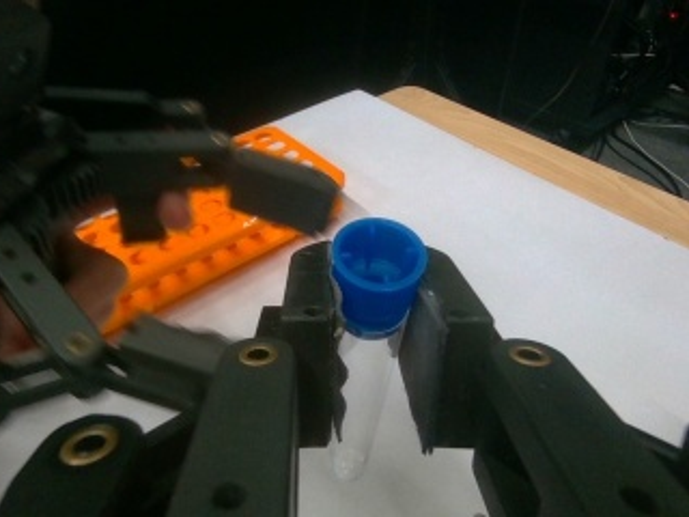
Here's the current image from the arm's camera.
I'd like the distance from the camera to the point at <672, 186>. [cm]
Answer:
148.4 cm.
I'd like the distance from the camera to the point at <545, 39>. [cm]
Answer:
139.9 cm.
I'd like the distance from the camera to the point at <403, 425>. [cm]
Answer:
28.2 cm.
I'd like the distance from the camera to the point at <453, 367>. [cm]
Answer:
7.5 cm.
I'd like the distance from the camera to the point at <280, 31>. [cm]
Answer:
118.8 cm.
I'd like the distance from the camera to the point at <171, 250>. [cm]
Answer:
33.1 cm.
what's the real distance the point at <453, 367> to the point at <672, 186>
[cm]
Answer:
173.8 cm.
Where along the depth axis is the point at <78, 156>, counting from the camera, in cm?
Answer:
14.6 cm.
